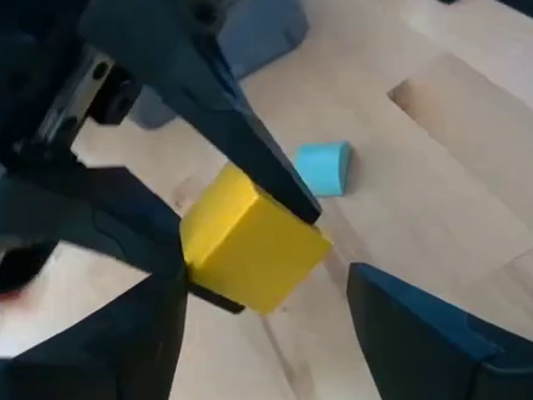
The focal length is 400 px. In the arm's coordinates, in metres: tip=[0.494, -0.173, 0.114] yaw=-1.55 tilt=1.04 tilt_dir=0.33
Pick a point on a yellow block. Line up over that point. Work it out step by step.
Yellow block: pixel (253, 249)
Where the gripper would land: (272, 283)
Error right in the picture ≈ 0.001 m
Error up in the picture ≈ 0.004 m
Picture right, in the arm's axes = (cos(yaw), sin(yaw)) = (cos(-1.55), sin(-1.55)) = (0.021, -1.000)
Picture up, in the arm's axes = (-sin(yaw), cos(yaw)) = (1.000, 0.021)
Move = error right * picture right + error up * picture up = 0.001 * (0.021, -1.000) + 0.004 * (1.000, 0.021) = (0.004, -0.001) m
Target = tip + move = (0.494, -0.173) + (0.004, -0.001) = (0.498, -0.174) m
Length of the move = sqrt(0.004^2 + (-0.001)^2) = 0.004 m
Lined up to begin with (within 0.02 m)? 0.004 < 0.02, so yes
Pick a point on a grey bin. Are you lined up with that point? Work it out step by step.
Grey bin: pixel (266, 26)
Where the gripper would land: (272, 283)
Error right in the picture ≈ -0.019 m
Error up in the picture ≈ 0.251 m
Picture right, in the arm's axes = (cos(yaw), sin(yaw)) = (cos(-1.55), sin(-1.55)) = (0.021, -1.000)
Picture up, in the arm's axes = (-sin(yaw), cos(yaw)) = (1.000, 0.021)
Move = error right * picture right + error up * picture up = -0.019 * (0.021, -1.000) + 0.251 * (1.000, 0.021) = (0.251, 0.024) m
Target = tip + move = (0.494, -0.173) + (0.251, 0.024) = (0.745, -0.149) m
Length of the move = sqrt(0.251^2 + 0.024^2) = 0.252 m
Lined up (within 0.02 m)? 0.252 >= 0.02, so no
